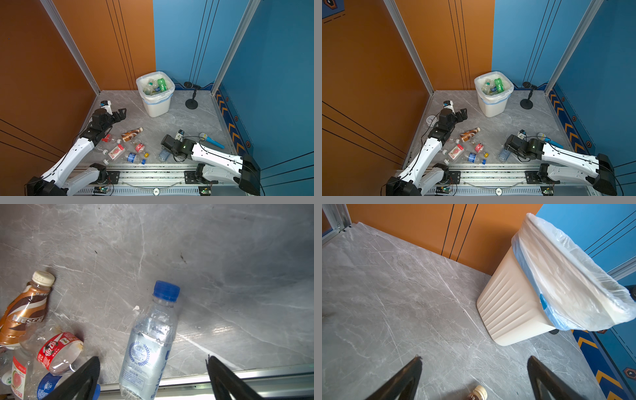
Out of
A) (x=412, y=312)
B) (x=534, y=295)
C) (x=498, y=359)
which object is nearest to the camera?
(x=534, y=295)

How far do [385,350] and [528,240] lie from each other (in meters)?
0.37

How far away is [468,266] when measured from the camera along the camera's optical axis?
1.771 ft

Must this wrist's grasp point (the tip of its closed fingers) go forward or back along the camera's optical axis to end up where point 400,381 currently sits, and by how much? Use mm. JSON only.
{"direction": "back", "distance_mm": 26}

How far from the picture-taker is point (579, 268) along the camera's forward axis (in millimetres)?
160

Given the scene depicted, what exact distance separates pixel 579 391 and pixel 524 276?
53.4 cm

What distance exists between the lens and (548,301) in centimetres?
19.8

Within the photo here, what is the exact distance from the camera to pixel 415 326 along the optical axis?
0.30 metres

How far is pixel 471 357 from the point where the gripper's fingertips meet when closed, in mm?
249

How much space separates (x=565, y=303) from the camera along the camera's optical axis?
0.18 meters

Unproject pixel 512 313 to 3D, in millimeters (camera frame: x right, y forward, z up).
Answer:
(97, 283, -33)

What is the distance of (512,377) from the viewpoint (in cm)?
34.5

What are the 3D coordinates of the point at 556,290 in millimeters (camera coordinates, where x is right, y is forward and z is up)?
(138, 186, 16)

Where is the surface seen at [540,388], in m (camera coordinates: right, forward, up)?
(0.048, 0.081, -0.061)

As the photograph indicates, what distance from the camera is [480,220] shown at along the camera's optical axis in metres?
0.41

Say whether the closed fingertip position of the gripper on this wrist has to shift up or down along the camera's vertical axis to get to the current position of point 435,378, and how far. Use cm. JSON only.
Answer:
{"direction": "down", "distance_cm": 12.1}

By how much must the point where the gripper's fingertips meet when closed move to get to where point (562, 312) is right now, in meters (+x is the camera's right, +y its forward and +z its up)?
(0.151, 0.095, 0.031)

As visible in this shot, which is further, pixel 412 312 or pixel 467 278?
pixel 467 278

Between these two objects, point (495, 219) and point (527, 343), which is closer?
point (495, 219)

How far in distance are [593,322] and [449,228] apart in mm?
480

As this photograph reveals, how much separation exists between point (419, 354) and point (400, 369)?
0.04 metres

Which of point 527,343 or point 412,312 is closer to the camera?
point 412,312

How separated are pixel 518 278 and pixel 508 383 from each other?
0.29 meters

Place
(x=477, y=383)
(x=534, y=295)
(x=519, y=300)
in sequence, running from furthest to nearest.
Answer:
(x=477, y=383)
(x=519, y=300)
(x=534, y=295)

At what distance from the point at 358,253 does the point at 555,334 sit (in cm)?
85.3

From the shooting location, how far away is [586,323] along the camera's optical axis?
17.6 centimetres

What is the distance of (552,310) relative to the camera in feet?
0.65
